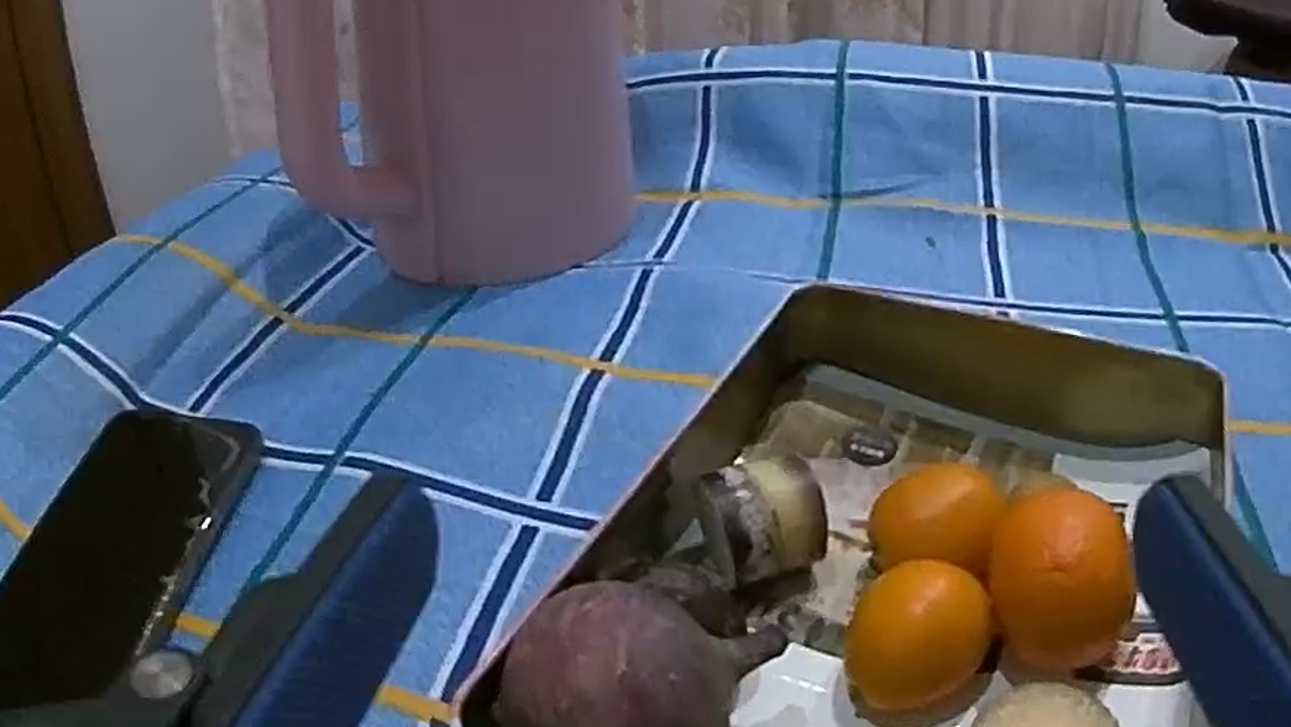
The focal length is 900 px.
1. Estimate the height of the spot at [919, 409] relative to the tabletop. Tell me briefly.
It's 0 mm up.
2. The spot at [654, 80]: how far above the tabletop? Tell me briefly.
It's 39 mm up.
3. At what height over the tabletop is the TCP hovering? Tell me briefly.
The drop is 107 mm.
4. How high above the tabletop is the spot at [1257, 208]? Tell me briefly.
Its height is 15 mm.
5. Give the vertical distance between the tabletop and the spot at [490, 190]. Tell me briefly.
It's 39 mm up.
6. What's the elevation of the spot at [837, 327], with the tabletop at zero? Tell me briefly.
Its height is 28 mm.
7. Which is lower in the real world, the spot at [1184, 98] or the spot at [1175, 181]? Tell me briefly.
It's the spot at [1175, 181].
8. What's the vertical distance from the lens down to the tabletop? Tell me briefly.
The camera is at 199 mm.
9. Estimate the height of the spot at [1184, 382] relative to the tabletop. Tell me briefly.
It's 36 mm up.
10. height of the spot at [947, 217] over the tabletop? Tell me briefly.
Its height is 0 mm.
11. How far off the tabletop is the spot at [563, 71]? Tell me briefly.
Its height is 85 mm.
